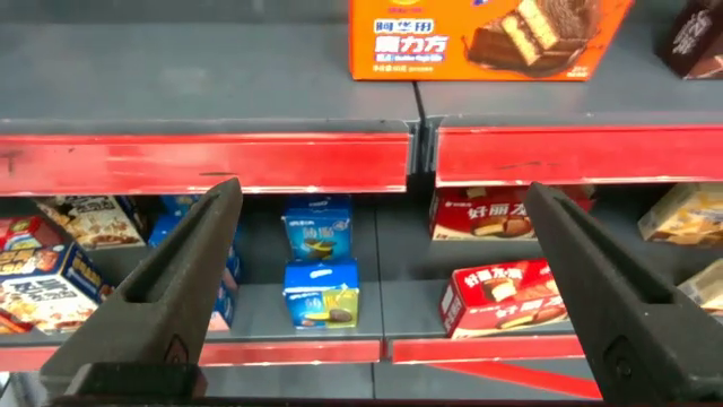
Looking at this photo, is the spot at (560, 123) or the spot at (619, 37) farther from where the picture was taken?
That would be the spot at (619, 37).

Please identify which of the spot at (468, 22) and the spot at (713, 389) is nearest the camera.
Looks like the spot at (713, 389).

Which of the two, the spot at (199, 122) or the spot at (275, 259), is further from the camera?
The farther one is the spot at (275, 259).

